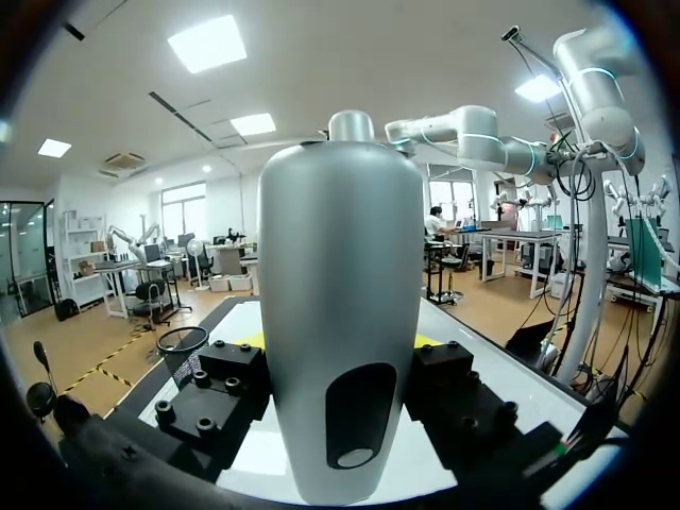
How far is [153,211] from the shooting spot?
4.72m

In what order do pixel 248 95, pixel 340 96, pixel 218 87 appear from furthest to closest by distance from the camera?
pixel 340 96
pixel 248 95
pixel 218 87

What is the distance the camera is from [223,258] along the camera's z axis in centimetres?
386.5

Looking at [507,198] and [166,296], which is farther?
[507,198]

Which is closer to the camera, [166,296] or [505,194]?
[166,296]

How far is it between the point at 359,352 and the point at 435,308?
55.6cm

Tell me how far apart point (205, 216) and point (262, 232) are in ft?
19.55

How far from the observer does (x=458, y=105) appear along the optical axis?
243.6 cm

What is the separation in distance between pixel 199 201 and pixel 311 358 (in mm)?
6162

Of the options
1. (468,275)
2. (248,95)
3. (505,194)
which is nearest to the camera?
(248,95)

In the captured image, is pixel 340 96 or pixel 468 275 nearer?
pixel 340 96

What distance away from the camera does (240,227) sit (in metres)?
5.06

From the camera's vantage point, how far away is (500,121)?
2.65 m

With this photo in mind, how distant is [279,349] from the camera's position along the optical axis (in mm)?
69

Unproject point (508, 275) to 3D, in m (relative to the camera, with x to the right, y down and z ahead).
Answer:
(2.857, 0.467, 2.982)

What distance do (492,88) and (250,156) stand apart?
4380 millimetres

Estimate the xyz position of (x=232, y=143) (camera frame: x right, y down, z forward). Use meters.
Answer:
(-1.919, -1.872, 3.400)

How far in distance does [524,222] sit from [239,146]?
6.79m

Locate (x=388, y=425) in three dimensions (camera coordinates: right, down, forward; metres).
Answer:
(0.021, 0.075, 0.071)

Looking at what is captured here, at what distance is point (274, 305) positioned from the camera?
68 millimetres

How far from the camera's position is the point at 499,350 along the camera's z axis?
0.30 m

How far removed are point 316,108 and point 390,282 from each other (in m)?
3.28

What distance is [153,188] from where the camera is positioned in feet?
14.45
